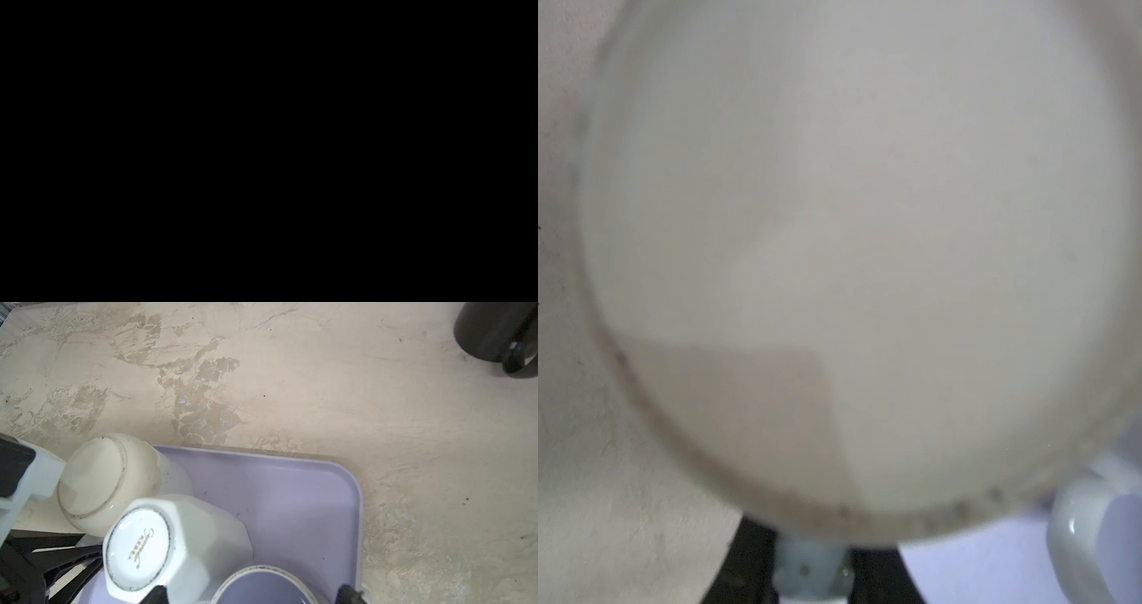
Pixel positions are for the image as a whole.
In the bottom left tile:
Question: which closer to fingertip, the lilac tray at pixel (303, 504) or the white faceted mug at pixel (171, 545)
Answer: Among the lilac tray at pixel (303, 504) and the white faceted mug at pixel (171, 545), the end effector's fingertips are closer to the white faceted mug.

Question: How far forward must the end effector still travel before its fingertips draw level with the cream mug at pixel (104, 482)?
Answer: The forward offset of the cream mug at pixel (104, 482) from the gripper's fingertips along the gripper's pointing direction is 10.8 cm.

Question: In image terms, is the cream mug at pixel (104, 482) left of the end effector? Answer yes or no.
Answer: yes

